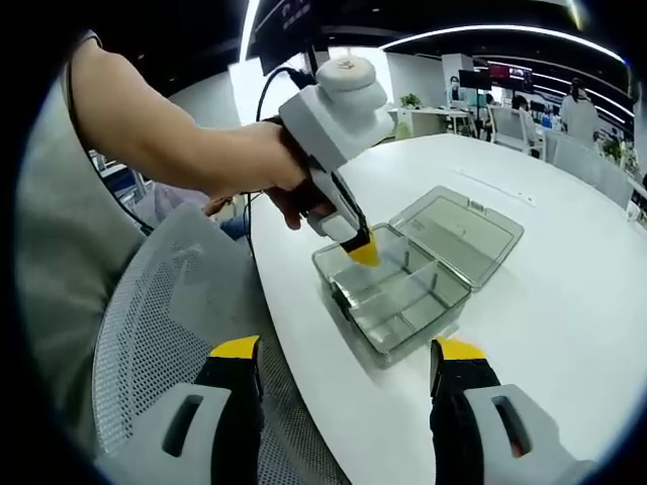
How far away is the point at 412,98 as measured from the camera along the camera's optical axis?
3345mm

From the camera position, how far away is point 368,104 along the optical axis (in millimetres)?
112

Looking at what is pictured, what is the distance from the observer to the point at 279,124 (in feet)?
0.461

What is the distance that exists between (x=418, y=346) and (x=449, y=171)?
550 millimetres

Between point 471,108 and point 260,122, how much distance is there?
4422 millimetres

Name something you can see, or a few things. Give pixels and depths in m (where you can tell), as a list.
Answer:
- grey mesh chair [152, 333]
- box [404, 304]: 0.234 m

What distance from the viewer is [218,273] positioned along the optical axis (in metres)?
0.272

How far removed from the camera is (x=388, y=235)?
0.296 metres

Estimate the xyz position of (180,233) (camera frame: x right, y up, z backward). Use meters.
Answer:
(-0.222, 0.016, -0.237)

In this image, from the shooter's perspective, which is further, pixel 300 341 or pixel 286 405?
pixel 300 341

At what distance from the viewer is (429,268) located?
0.215 metres

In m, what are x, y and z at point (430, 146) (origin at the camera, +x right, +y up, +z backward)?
(0.412, 0.453, -0.831)

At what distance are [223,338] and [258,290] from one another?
0.129 m

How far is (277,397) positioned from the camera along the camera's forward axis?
171 mm

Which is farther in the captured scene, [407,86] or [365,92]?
[407,86]

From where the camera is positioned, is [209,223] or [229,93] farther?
[229,93]

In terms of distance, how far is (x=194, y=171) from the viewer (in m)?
0.113

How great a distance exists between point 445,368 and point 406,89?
5507 millimetres
